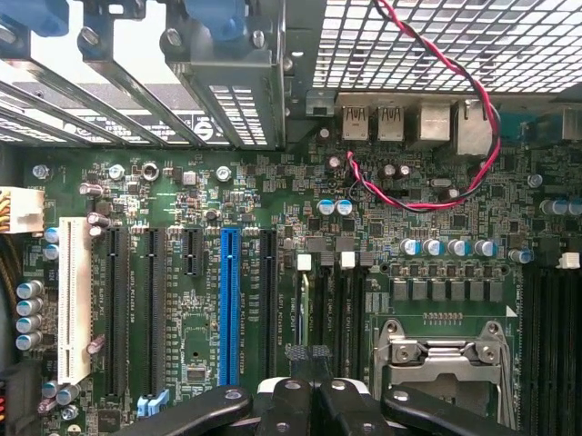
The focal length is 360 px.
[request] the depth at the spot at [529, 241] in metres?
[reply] Close to 0.196 metres.
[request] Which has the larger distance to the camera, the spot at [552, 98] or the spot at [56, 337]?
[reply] My answer is the spot at [56, 337].
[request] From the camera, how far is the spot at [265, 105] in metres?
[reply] Approximately 0.118 metres.
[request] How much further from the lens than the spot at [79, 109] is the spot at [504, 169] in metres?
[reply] Roughly 0.065 metres.
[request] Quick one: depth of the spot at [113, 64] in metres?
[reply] That's 0.090 metres.
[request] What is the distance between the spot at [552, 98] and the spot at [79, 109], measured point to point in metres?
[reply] My estimate is 0.202 metres.
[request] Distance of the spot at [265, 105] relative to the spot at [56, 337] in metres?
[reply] Around 0.175 metres.
